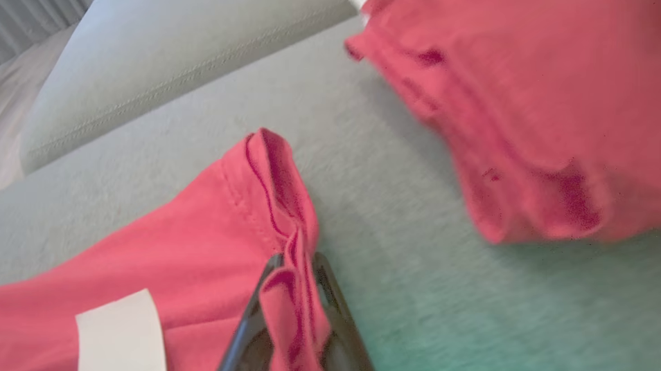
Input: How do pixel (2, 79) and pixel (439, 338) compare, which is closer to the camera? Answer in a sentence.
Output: Pixel (439, 338) is closer.
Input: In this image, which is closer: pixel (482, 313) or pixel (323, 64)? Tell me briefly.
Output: Should be pixel (482, 313).
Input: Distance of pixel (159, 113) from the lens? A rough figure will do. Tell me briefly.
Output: Around 0.27 m.
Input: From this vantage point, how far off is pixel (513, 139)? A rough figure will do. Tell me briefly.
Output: Somewhere near 0.10 m.
